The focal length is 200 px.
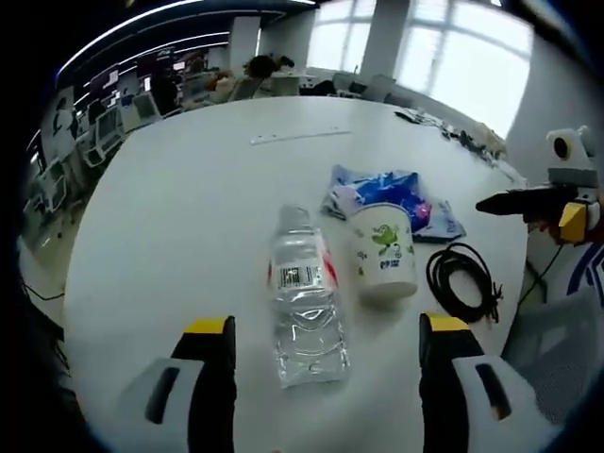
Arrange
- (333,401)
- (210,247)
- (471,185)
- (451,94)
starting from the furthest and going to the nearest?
(451,94)
(471,185)
(210,247)
(333,401)

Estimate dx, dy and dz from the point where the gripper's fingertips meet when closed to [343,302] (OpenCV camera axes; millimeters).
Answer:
(23, 17, 61)

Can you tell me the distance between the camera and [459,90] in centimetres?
145.0

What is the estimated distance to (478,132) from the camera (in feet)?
3.46

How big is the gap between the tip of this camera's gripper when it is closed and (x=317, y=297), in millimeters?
10

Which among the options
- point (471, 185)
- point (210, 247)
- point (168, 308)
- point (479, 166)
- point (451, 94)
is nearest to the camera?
point (168, 308)

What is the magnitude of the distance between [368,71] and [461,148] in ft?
8.36

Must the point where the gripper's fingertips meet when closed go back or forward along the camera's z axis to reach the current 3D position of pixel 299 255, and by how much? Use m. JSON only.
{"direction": "forward", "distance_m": 0.025}

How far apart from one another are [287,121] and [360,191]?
1.392 feet

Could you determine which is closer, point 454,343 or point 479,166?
point 454,343

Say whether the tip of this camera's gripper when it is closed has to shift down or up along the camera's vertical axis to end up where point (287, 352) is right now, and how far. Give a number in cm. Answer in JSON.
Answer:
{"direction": "down", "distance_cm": 4.9}

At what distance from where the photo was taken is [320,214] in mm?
265

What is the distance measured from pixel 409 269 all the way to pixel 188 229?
0.25 m

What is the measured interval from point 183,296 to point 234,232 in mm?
98

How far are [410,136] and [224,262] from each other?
2.412 feet

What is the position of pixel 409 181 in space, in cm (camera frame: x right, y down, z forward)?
(12.8, -7.6, 26.7)

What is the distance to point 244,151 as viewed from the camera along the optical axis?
1.204ft

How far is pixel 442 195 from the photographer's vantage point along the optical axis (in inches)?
14.29

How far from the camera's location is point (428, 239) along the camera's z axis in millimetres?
263

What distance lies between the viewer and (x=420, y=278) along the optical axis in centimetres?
21.5

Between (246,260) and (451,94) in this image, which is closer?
(246,260)

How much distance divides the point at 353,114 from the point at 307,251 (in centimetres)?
75.0

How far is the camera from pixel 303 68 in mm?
3308

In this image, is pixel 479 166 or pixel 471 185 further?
pixel 479 166

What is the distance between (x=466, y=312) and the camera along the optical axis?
0.18 m

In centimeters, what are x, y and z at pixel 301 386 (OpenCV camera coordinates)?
(-1.6, 12.4, 12.6)

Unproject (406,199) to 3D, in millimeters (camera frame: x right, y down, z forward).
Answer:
(123, -49, 269)
